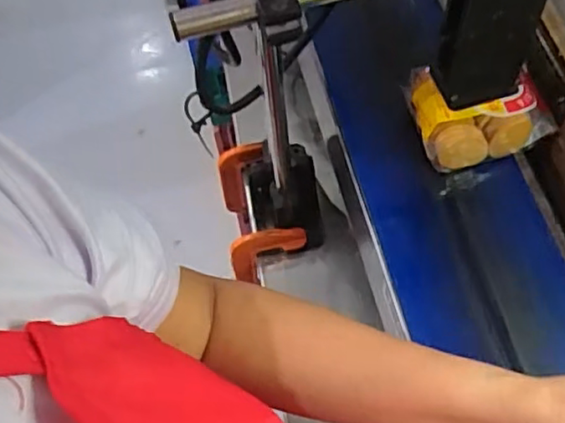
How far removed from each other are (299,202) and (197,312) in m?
0.30

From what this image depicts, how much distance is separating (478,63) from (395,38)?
6.55 inches

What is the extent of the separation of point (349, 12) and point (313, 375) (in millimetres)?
364

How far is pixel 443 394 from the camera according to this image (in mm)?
312

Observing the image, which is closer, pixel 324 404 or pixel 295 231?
pixel 324 404

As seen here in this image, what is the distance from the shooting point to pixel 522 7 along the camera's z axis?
0.40 m

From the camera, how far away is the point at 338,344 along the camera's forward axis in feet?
1.16

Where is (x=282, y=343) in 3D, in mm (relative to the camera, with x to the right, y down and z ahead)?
(0, 81, 365)

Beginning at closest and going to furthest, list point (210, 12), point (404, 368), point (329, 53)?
point (404, 368)
point (210, 12)
point (329, 53)

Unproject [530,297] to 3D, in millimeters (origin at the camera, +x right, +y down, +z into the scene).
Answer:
(231, 81, 559)

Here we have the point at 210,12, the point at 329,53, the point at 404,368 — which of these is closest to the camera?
the point at 404,368

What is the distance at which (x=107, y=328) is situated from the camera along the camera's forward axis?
0.24 m

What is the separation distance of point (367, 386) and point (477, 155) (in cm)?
25.6

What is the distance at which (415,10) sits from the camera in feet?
2.07

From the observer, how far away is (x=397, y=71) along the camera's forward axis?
2.029 ft

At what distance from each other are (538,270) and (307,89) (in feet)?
1.28

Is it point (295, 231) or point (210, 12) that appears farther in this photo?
point (295, 231)

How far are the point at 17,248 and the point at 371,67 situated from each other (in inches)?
18.17

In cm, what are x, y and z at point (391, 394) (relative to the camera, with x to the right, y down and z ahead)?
(6.0, 10.1, 32.6)

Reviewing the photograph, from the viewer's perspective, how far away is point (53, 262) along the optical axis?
236mm

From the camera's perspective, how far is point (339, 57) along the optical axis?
2.016 feet

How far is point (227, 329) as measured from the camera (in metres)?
0.38
